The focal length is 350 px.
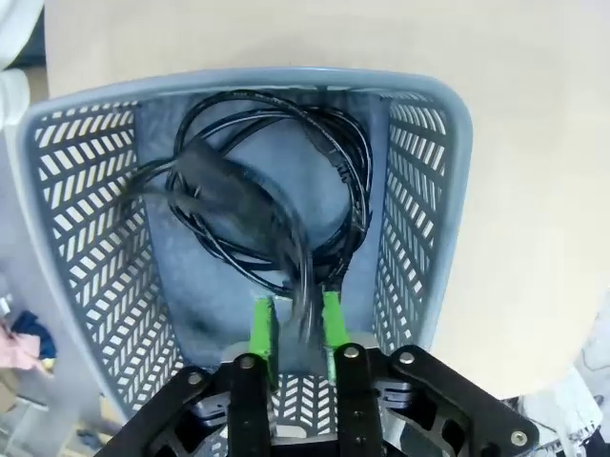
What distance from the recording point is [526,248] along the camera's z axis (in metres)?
0.287

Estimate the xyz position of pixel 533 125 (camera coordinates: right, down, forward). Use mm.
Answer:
(190, -91, 237)

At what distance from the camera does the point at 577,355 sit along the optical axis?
1.163 feet

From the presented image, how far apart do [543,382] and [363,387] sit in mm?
460

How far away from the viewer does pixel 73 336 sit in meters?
0.194

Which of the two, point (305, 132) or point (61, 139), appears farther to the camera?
point (305, 132)

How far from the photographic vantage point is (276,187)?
0.272 meters

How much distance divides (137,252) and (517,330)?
15.69 inches

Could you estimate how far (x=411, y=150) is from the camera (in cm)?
19.3

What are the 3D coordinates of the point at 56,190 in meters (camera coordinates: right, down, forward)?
(-0.149, -0.026, 0.167)

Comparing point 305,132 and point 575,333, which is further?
point 575,333

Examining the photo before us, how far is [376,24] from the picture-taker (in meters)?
0.215

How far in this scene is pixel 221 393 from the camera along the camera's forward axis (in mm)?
94

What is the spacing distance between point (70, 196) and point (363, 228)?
21.3 cm

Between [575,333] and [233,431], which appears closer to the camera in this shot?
[233,431]

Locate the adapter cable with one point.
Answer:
[239,195]

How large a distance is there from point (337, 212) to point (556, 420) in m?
1.857

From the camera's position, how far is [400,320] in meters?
0.219

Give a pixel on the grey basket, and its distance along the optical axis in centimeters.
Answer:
(419, 190), 18.2 centimeters
